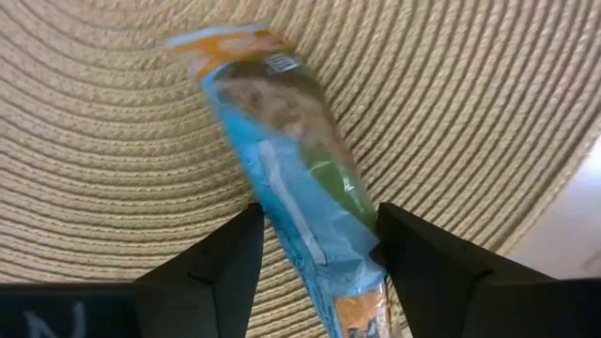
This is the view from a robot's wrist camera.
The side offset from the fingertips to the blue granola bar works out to 1.1 centimeters left.
